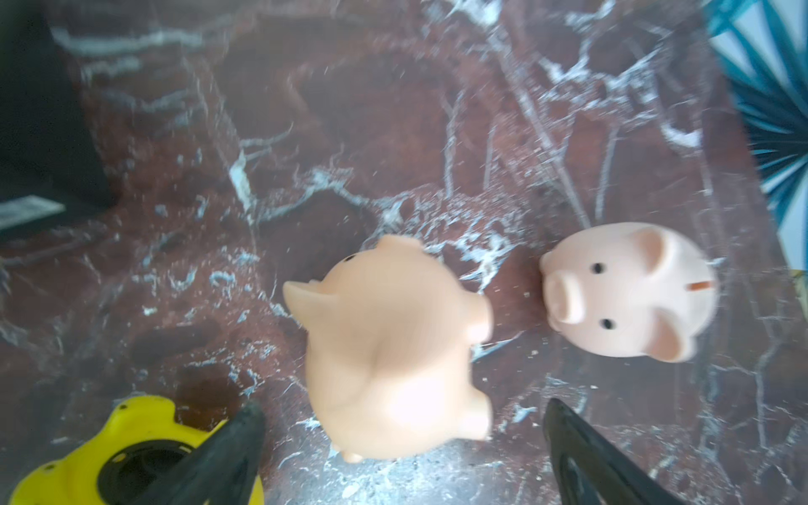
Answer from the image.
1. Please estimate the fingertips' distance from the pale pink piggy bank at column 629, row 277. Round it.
19 cm
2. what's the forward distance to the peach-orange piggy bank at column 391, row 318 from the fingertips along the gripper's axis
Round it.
5 cm
